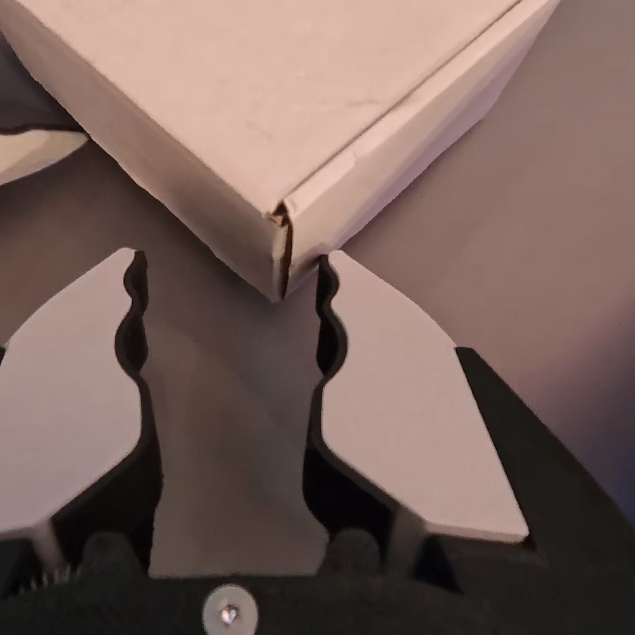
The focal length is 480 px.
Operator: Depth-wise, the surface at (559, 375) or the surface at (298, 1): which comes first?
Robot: surface at (298, 1)
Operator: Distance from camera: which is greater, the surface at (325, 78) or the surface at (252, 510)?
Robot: surface at (252, 510)
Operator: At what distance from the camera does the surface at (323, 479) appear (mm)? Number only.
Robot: 75
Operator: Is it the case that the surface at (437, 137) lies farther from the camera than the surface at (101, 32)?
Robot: Yes.
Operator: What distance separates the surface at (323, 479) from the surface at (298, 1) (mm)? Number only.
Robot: 121
